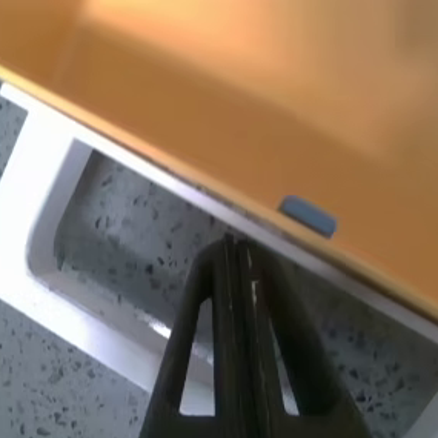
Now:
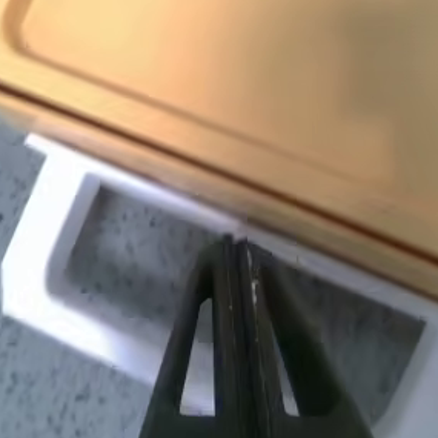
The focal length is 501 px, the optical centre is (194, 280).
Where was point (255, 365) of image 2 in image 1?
on the gripper
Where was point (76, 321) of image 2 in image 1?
moved
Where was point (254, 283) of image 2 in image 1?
on the gripper
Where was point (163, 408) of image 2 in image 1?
on the gripper
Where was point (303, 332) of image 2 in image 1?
on the gripper
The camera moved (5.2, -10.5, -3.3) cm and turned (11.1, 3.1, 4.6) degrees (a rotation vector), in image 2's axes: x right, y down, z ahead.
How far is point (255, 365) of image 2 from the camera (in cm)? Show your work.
Match in image 1: it moves with the camera, so can't triangulate
Depth ≈ 8.4 cm
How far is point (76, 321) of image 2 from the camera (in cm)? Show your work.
Match in image 1: it moved, so can't triangulate
Depth ≈ 15.9 cm
